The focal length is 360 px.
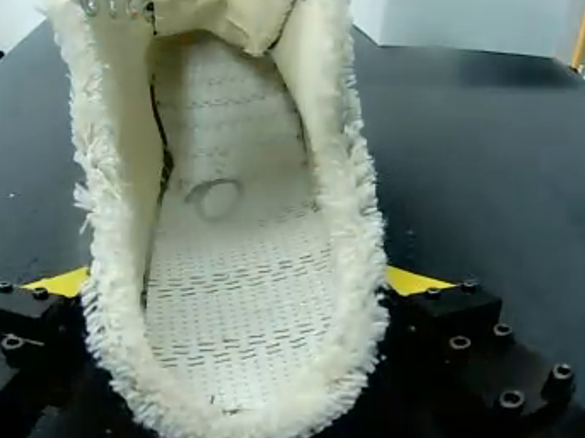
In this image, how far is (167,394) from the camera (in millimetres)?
65

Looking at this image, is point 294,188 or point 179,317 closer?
point 179,317

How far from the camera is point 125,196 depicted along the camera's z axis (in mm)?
83

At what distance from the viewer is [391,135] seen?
20.1cm

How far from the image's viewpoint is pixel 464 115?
0.226 m

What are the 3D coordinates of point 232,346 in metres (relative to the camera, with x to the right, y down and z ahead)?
(-0.016, 0.037, 0.097)

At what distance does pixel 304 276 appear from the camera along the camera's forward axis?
11.6 centimetres

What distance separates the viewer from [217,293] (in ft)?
0.358

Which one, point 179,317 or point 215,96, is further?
point 215,96

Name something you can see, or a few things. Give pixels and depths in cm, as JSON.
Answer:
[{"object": "shoe", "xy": [231, 162], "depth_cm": 14.9}]

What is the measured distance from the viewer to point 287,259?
121 millimetres

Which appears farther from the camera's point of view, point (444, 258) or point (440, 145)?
point (440, 145)

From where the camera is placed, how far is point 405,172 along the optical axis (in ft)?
0.585

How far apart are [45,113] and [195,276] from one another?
0.171 meters

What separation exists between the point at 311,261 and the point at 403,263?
44 millimetres

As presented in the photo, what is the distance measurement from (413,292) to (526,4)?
0.400 m

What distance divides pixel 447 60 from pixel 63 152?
32.2 centimetres

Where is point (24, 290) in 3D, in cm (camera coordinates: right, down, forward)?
(-6.5, 2.2, 7.1)
